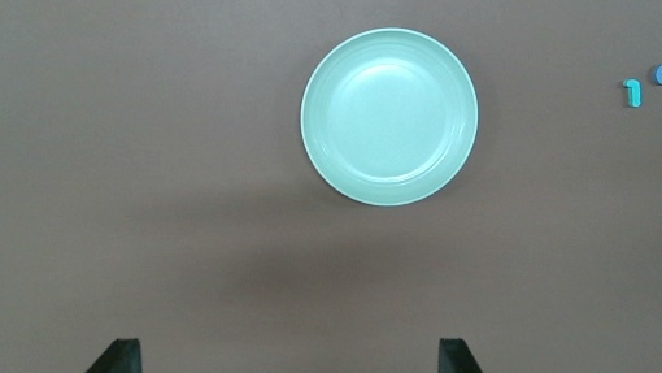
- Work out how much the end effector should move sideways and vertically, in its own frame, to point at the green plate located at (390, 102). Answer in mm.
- 86 millimetres right; 91 millimetres up
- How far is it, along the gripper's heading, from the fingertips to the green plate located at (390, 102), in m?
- 0.420 metres
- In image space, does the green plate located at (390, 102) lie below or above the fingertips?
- above
